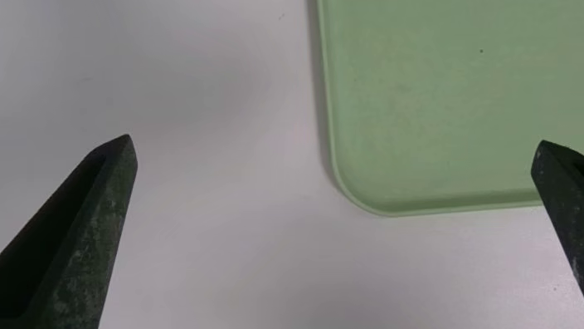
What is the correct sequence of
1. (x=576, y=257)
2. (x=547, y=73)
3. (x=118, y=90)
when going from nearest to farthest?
(x=576, y=257)
(x=547, y=73)
(x=118, y=90)

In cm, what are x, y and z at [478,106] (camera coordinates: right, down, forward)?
(10.4, -3.2, 30.0)

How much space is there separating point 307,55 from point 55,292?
9.74 inches

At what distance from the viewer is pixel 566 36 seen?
0.29 m

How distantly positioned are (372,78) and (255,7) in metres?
0.08

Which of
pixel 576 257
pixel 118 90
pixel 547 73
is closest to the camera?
pixel 576 257

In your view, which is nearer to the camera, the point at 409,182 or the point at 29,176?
the point at 409,182

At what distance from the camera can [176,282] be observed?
32.1 centimetres

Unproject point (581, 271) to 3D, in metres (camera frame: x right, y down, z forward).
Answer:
(0.056, 0.021, 0.102)

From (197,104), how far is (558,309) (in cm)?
23.9

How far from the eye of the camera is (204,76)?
315 millimetres

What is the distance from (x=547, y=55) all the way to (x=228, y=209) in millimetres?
200

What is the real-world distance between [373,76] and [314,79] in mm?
34

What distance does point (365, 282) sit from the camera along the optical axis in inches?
12.24

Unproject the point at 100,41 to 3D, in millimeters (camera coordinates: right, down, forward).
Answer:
(-115, -74, 321)

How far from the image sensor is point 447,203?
0.30 metres

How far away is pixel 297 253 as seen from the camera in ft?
1.03

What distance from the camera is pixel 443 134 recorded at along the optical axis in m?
0.30

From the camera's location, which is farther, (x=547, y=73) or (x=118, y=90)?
(x=118, y=90)

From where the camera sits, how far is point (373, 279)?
310 millimetres

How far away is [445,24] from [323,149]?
9.8cm

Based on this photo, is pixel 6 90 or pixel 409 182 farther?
pixel 6 90

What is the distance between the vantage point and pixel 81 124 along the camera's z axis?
32.3cm
